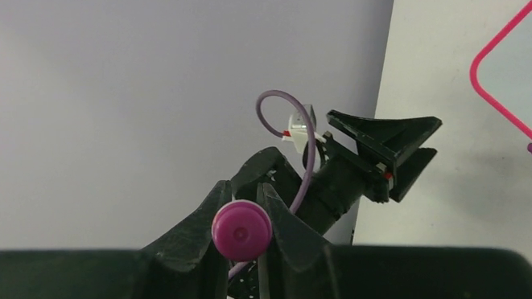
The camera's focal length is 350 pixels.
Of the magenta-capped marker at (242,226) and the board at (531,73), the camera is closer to the magenta-capped marker.
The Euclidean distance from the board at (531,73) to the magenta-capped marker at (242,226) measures 30 cm.
